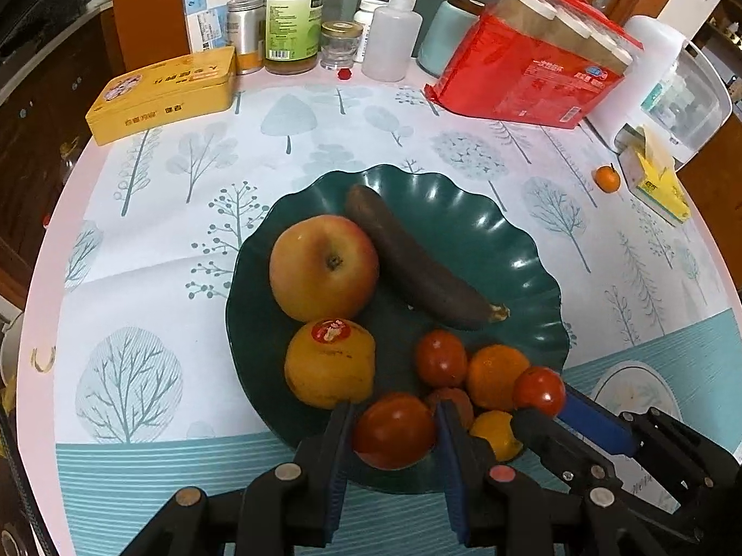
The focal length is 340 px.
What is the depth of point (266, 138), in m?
0.279
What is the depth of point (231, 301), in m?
0.189
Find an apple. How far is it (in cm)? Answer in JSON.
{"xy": [323, 260], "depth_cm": 17.8}
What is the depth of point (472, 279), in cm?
25.7
